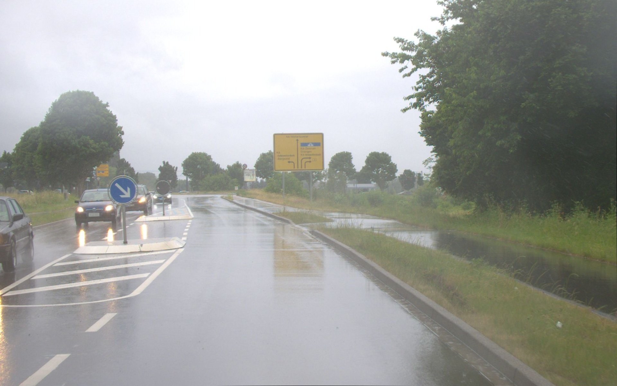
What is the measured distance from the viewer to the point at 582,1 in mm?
31874

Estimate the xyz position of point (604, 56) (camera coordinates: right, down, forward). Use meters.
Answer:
(8.62, -3.80, 31.83)

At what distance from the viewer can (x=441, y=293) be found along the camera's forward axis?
1326 centimetres

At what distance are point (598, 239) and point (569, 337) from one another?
13.9 metres

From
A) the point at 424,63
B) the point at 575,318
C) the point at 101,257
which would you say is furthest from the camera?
the point at 424,63

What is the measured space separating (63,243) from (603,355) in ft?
57.5

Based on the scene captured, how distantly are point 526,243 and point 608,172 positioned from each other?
1402 centimetres

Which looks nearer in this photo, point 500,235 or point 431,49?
point 500,235

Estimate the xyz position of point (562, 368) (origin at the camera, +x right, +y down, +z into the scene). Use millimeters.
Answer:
(1911, 1331, 8210)

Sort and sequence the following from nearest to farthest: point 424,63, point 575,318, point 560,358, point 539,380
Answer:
1. point 539,380
2. point 560,358
3. point 575,318
4. point 424,63

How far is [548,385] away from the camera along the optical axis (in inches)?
301

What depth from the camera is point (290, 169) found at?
78807 mm

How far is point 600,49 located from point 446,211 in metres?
9.89

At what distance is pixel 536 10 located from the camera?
3220 centimetres

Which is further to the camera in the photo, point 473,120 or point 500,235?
point 473,120

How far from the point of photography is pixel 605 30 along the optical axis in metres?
31.0

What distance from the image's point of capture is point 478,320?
11278 mm

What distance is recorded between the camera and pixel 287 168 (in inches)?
3100

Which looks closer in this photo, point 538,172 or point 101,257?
point 101,257

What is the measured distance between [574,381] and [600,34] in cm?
2529

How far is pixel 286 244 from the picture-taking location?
3103 inches

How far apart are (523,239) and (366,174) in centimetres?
5289

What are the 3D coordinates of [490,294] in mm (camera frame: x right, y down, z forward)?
(2153, 1217, 12862)
